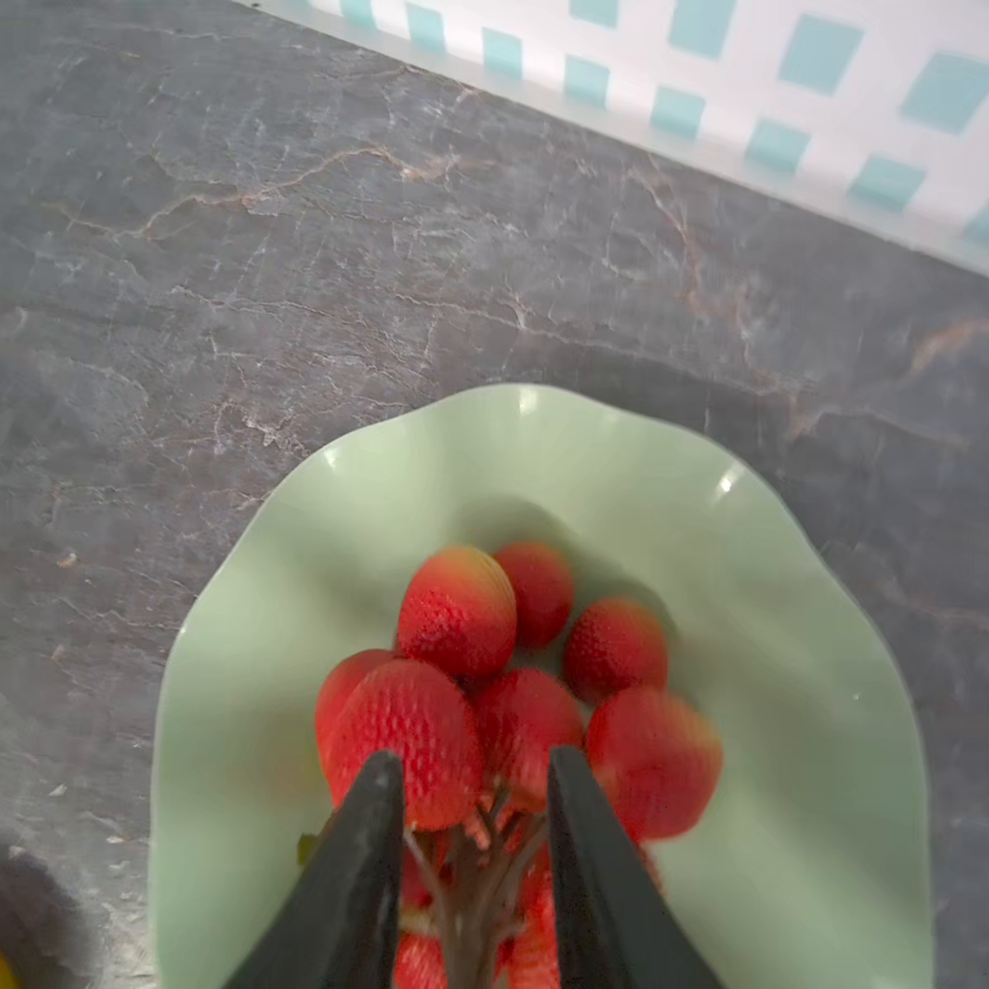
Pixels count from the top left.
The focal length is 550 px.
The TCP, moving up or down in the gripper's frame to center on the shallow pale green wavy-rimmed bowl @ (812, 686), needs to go 5 cm down.
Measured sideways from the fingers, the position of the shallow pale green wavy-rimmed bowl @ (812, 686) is 11 cm to the right.
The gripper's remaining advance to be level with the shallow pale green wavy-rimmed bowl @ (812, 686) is 7 cm.
